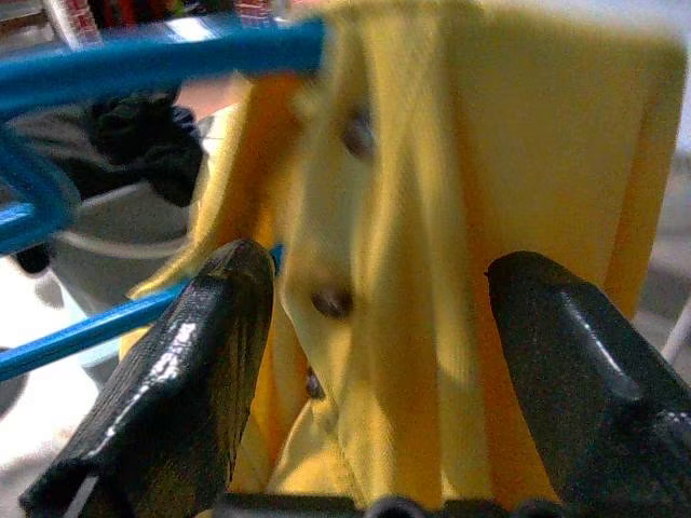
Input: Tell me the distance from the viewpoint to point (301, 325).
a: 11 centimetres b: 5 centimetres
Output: a
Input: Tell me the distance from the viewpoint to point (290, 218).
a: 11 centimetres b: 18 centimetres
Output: a
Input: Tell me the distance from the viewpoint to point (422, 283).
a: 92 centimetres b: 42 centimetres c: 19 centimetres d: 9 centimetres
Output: d
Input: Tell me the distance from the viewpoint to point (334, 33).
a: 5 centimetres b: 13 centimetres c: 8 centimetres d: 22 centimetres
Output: c
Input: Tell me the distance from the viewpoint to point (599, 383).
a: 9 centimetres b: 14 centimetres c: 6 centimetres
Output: c
